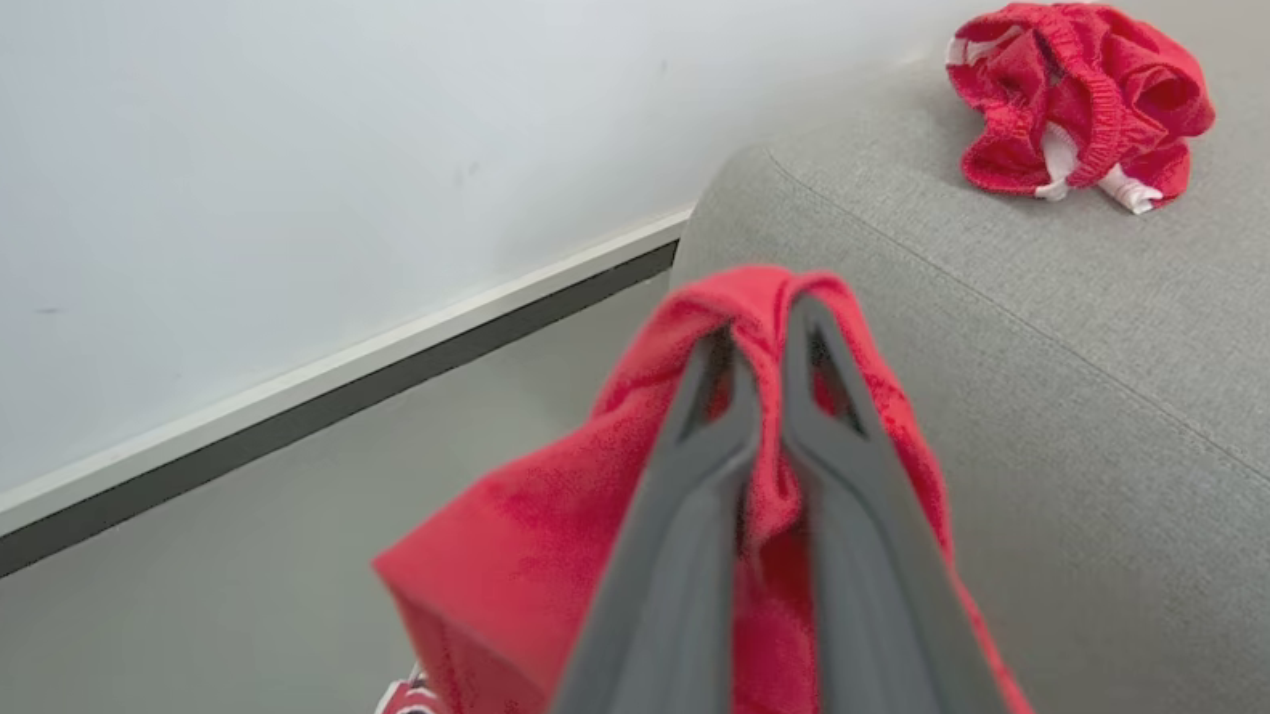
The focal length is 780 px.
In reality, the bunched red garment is 146 mm wide.
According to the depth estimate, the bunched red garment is 432 mm from the camera.
